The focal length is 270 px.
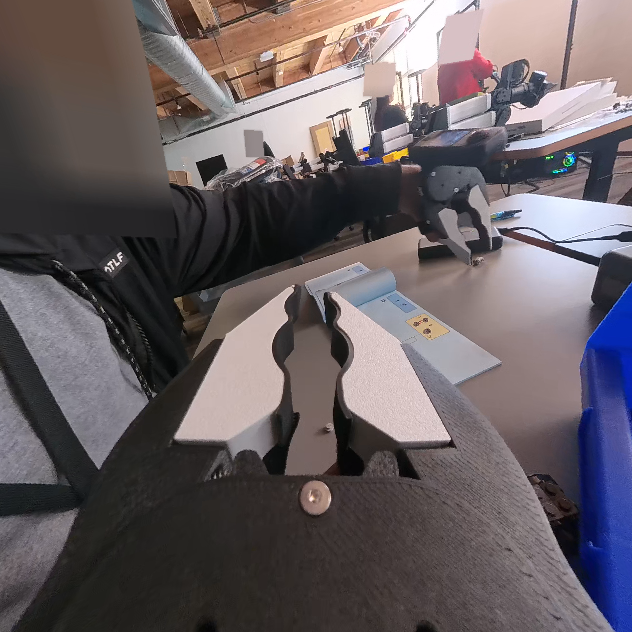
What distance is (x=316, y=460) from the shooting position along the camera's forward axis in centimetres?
23.2

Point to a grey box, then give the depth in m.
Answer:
(615, 273), 0.252 m

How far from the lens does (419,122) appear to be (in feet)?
5.150

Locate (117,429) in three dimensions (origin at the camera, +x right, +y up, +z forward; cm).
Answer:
(-19.0, -10.9, 25.4)

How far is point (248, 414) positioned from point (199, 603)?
3.5 centimetres

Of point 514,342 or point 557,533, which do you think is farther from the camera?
point 514,342

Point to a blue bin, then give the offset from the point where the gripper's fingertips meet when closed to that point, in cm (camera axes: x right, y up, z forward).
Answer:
(608,427), offset (16.0, -7.5, -0.9)

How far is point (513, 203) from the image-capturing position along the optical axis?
1.925 ft

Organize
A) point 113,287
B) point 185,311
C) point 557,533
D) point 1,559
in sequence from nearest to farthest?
point 557,533 < point 1,559 < point 113,287 < point 185,311

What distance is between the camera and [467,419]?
7.0cm

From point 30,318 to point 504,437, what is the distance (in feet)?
1.298

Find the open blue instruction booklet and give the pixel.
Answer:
[427, 342]

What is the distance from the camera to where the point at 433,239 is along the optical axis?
435mm

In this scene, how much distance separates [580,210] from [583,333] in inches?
14.15

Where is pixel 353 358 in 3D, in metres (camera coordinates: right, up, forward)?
(0.012, -0.014, 0.089)

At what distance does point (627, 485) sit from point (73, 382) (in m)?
0.374

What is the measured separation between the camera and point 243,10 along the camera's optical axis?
432.1 cm

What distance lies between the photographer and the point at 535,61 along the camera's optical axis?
3494 millimetres

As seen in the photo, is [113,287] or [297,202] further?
[297,202]

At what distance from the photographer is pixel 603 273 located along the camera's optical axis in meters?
0.264
